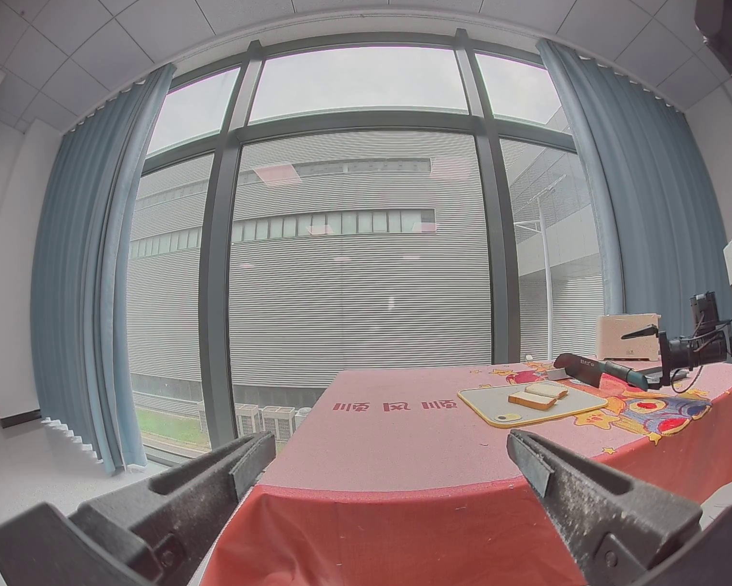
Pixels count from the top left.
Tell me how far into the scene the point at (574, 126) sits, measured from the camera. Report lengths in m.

1.011 metres

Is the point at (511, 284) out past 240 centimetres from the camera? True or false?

False

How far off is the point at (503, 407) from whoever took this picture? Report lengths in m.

0.382 metres

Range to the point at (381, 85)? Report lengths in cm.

127.6 centimetres

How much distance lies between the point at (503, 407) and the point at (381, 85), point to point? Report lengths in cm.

170.8 centimetres

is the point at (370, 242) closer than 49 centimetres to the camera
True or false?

False

